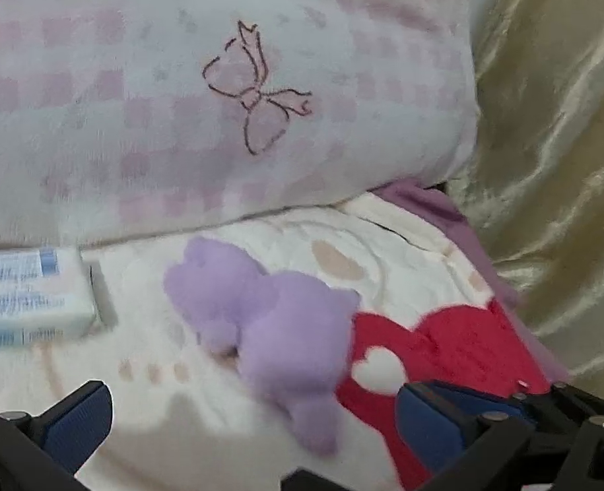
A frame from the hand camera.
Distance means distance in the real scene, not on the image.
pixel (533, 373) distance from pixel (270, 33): 28.6 centimeters.
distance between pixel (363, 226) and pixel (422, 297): 7.0 centimeters.
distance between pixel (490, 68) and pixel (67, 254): 66.5 centimeters.
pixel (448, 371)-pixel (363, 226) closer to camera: Pixel (448, 371).
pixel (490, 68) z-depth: 67.4 centimeters.
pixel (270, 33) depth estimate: 26.3 centimeters.
